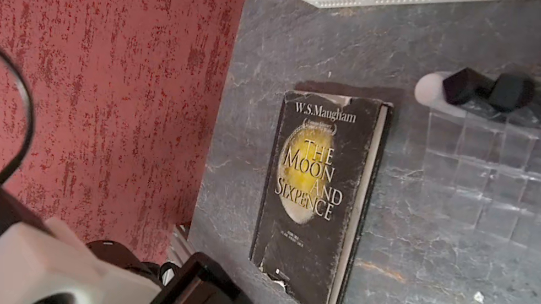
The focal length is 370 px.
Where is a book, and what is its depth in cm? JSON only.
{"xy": [330, 134], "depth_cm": 39.7}
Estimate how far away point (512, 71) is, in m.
0.275
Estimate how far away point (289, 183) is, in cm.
45.0
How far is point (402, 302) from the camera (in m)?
0.337
